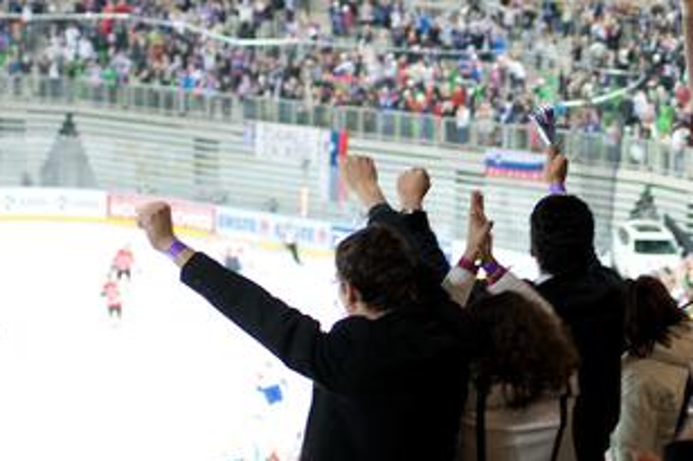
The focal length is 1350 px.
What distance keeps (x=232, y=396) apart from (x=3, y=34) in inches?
529

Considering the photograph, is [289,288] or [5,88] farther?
[5,88]

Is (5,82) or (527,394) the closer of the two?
(527,394)

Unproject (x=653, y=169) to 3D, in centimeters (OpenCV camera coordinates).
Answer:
(368, -73, 1597)

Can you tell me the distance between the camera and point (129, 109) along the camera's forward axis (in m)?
19.9

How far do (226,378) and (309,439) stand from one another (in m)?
11.7

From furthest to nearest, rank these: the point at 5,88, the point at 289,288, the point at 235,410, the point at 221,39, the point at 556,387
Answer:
the point at 221,39
the point at 5,88
the point at 289,288
the point at 235,410
the point at 556,387

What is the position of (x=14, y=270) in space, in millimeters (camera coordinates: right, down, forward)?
(-4229, 518, 17838)

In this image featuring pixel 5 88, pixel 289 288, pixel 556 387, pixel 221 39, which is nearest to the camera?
pixel 556 387

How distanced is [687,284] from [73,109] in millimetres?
11268

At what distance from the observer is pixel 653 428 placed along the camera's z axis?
2960mm

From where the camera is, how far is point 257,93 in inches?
942

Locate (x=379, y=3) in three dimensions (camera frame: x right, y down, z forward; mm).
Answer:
(623, -4284, 25526)

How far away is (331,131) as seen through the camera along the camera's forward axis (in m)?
18.1

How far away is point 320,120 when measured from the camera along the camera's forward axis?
18.2 metres

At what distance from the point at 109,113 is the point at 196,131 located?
152 cm

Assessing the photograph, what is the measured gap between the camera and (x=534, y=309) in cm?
243

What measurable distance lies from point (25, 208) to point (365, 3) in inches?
334

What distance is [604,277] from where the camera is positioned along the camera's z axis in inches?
112

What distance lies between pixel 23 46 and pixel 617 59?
10619 mm

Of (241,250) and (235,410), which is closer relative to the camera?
(235,410)

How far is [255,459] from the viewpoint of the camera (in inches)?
461

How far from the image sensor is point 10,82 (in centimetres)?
2028
